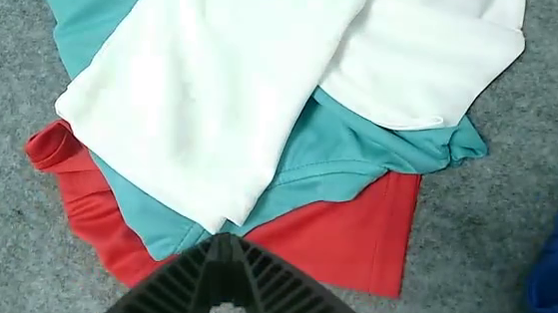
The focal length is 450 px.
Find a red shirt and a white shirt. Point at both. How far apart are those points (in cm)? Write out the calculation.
Red shirt: pixel (339, 242), depth ≈ 28.0 cm
White shirt: pixel (239, 60), depth ≈ 27.7 cm
Gap in the image plane ≈ 12.9 cm
Depth gap = 28.0 − 27.7 = 0.3 cm
Total distance = √(gap in the image plane² + depth gap²) = √(12.9² + 0.3²) = 12.9 cm
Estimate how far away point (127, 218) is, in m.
0.264
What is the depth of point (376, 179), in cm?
28.2
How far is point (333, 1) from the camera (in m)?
0.261
